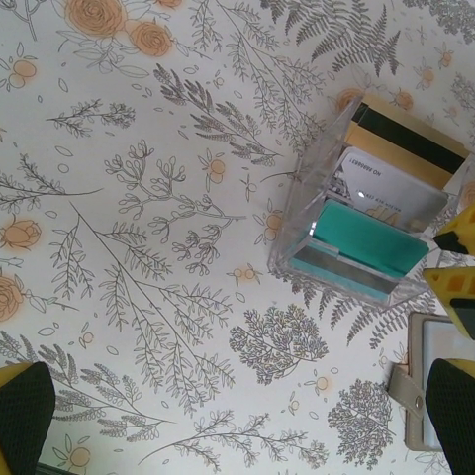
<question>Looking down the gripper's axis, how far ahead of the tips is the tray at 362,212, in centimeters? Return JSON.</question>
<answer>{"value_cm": 18.1}</answer>
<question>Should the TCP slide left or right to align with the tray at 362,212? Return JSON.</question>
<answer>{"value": "right"}</answer>
